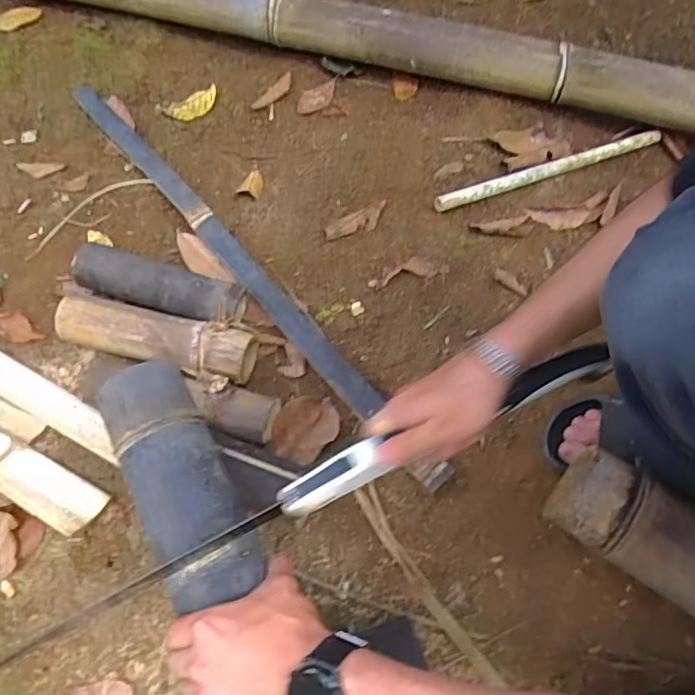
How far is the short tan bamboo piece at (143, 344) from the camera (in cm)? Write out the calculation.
Edges: (54, 313), (255, 362)
Actual span ≈ 26.6 cm
Span in the image = √((255 - 54)² + (362 - 313)²) = 207 px
Focal length ≈ 550 px
Distance from the camera = focal length · actual span / span in the image = 550 · 26.6 / 207 = 70.7 cm
